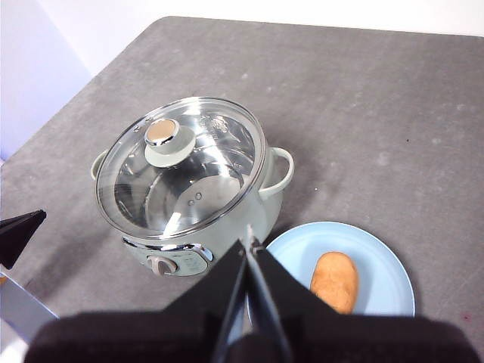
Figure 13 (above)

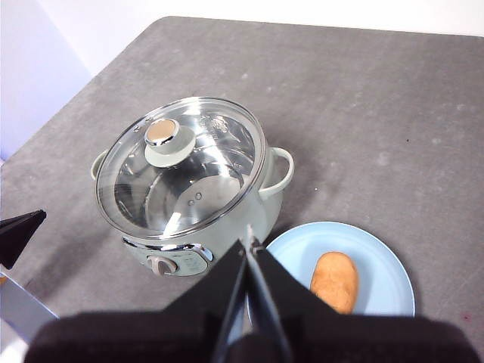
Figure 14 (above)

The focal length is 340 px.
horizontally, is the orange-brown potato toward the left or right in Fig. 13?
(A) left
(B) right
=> (B)
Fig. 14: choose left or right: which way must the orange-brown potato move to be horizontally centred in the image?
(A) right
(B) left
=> (B)
